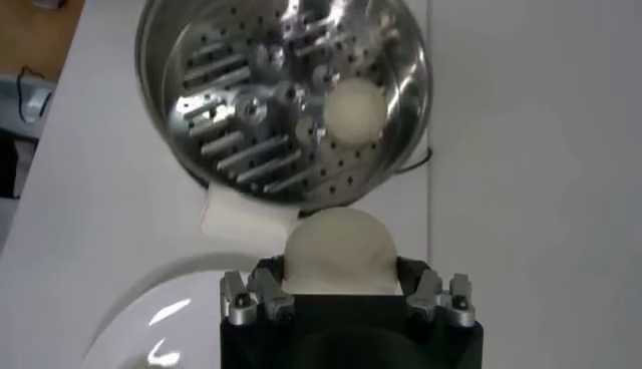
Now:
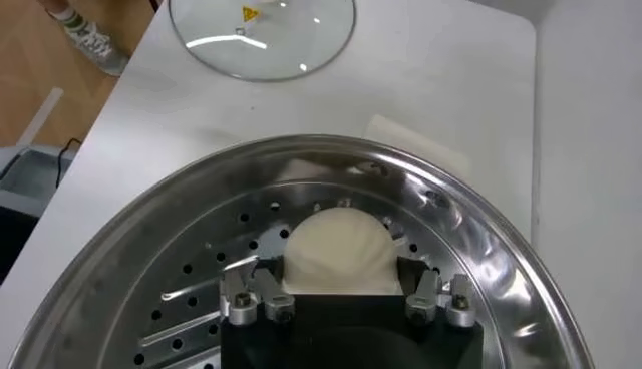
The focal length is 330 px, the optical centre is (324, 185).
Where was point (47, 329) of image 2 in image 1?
[147, 26]
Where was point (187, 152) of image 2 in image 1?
hidden
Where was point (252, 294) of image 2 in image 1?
on the gripper
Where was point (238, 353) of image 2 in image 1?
on the gripper
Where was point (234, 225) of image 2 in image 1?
[227, 15]
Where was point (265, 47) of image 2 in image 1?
out of view
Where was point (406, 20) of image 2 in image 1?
out of view
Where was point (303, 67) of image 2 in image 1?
out of view
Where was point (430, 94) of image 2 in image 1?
out of view
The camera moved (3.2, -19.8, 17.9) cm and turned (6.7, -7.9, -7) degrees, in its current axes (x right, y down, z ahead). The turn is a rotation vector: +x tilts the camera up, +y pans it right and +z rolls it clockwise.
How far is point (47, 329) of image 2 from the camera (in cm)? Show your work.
In image 1: (147, 26)
Lens distortion: small
With the camera's turn undone = (147, 26) rotated by (-6.7, 7.9, 7) degrees = (225, 63)
Disparity in y = 63 − 329 = -266 px
Pixels from centre = 63 − 185 = -122 px
Depth = (focal length × move down − pixels from centre × move ahead) ÷ disparity = (330 × (-19.8) − (-122) × 17.9) ÷ (-266) = (-6534 − (-2183.8)) ÷ (-266) = -4350.2 ÷ (-266) = 16.4 cm
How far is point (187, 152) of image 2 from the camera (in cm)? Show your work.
In image 1: hidden, so can't triangulate
Depth by eye ≈ 42.4 cm
